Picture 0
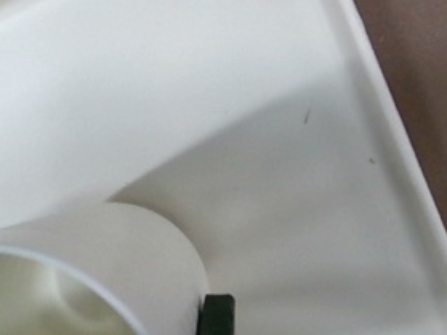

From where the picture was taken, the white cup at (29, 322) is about 202 mm away.
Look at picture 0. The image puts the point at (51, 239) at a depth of 144 mm.
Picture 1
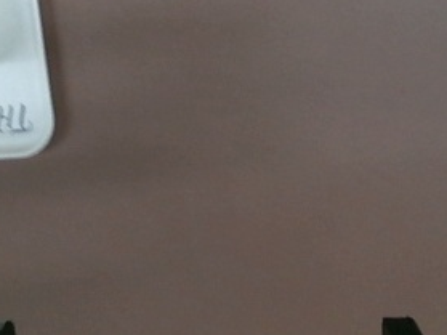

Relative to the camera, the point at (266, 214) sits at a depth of 542 mm.
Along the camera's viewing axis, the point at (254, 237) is 550 mm out.
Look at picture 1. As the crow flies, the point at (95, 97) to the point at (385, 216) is 267 mm.
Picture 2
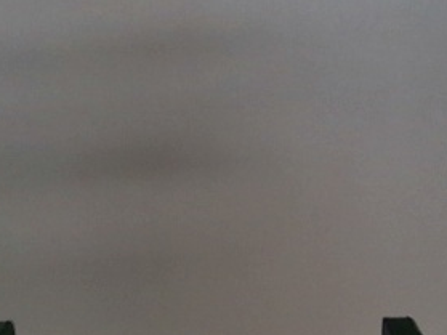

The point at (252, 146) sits 593 mm from the camera.
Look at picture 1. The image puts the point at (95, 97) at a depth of 521 mm.
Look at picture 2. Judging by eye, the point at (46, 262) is 647 mm from the camera.
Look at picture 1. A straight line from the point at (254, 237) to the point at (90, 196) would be 147 mm long.
